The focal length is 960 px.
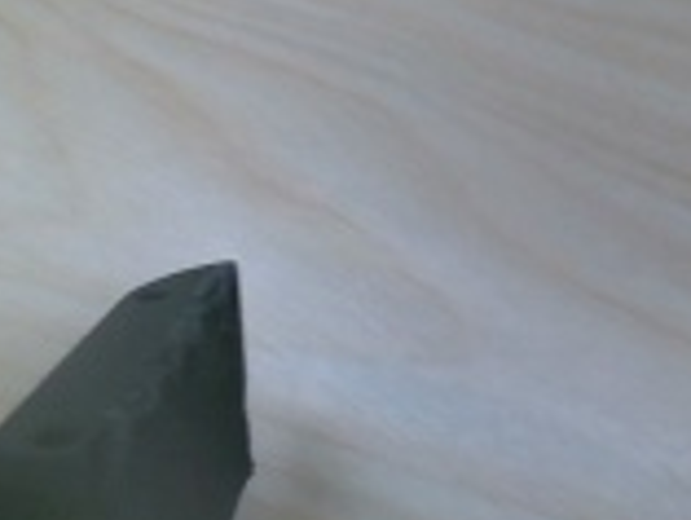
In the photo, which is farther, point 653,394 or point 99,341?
point 653,394

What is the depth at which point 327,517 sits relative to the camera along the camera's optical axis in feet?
0.372

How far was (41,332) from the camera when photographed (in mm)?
130

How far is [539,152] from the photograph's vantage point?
0.429 ft

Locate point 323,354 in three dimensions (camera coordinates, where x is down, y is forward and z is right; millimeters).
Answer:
(12, 123, -2)

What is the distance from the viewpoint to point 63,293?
133 mm

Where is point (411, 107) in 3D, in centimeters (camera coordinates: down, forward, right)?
(-2.2, 13.7, 1.0)

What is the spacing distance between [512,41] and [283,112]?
0.115ft

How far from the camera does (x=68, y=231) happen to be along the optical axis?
0.137 meters

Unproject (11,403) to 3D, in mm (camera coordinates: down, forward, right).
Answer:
(18, 126, -41)

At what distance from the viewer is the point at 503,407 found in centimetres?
11.6

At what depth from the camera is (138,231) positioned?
0.443ft

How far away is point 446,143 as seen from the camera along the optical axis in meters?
0.134

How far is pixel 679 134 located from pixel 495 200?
0.028m

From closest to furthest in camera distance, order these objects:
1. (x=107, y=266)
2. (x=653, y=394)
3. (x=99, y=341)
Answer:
(x=99, y=341), (x=653, y=394), (x=107, y=266)

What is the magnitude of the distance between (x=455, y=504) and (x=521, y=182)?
44 mm

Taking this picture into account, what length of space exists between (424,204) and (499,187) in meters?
0.010

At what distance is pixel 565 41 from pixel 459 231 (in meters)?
0.035

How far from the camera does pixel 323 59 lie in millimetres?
143

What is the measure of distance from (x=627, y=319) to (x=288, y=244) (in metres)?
0.046

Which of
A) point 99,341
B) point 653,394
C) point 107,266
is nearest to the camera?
point 99,341

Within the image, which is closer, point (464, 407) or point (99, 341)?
point (99, 341)

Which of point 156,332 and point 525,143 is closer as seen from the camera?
point 156,332
